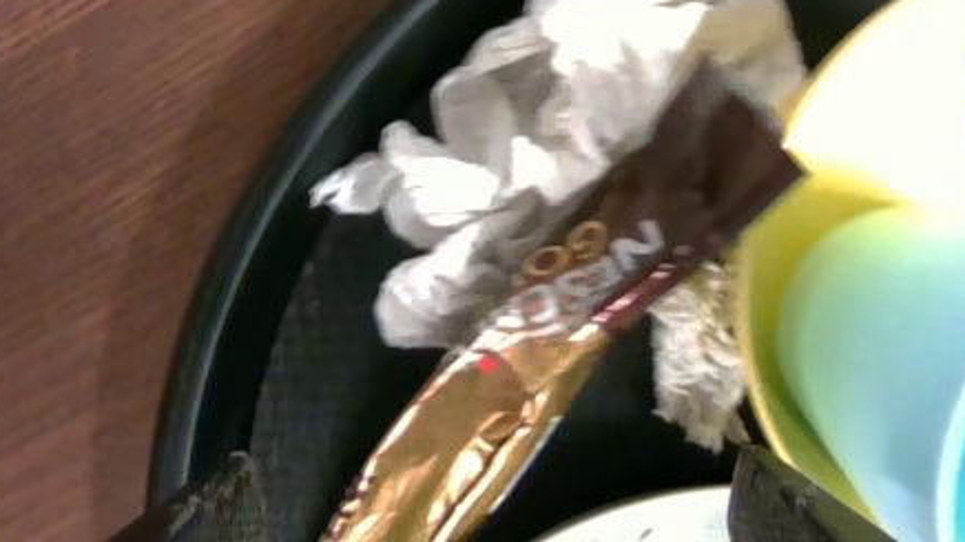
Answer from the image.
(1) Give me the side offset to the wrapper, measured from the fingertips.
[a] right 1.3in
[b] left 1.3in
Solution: [a]
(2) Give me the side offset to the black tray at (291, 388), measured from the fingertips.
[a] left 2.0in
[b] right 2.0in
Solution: [a]
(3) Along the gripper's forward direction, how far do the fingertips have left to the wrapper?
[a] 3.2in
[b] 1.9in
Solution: [b]
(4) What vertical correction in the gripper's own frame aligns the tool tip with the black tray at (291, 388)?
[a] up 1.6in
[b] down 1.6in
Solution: [b]
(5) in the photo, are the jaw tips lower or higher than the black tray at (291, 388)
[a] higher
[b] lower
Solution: [b]
